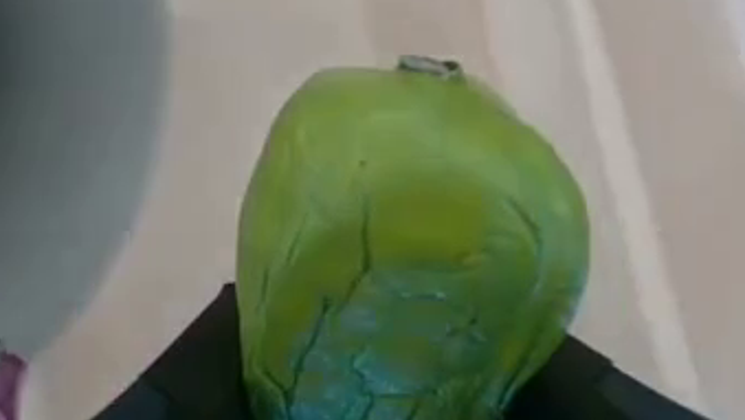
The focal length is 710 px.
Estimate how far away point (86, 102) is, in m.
0.342
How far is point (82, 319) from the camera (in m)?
0.337
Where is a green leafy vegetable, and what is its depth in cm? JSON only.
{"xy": [414, 284], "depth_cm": 7.1}
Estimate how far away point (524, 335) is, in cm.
7.2
